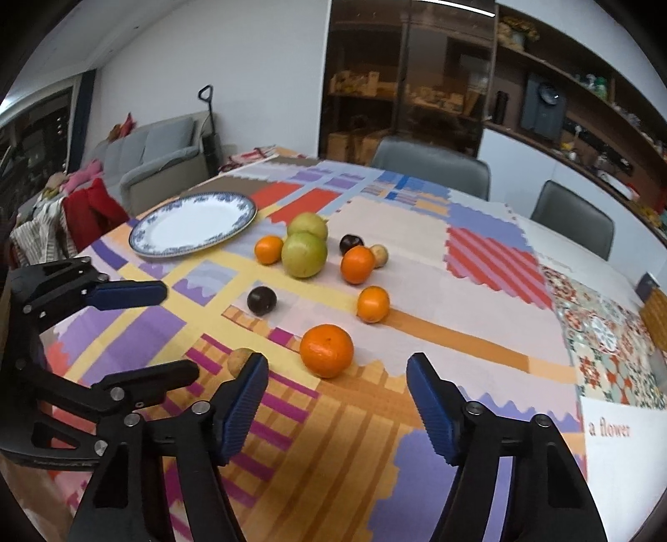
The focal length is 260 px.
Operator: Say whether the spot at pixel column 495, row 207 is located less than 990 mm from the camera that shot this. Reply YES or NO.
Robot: YES
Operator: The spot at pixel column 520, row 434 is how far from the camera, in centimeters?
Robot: 6 cm
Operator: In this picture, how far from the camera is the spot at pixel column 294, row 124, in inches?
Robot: 60 in
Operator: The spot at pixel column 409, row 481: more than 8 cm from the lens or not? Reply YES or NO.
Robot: YES
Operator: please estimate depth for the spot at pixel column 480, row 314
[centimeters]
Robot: 26 cm
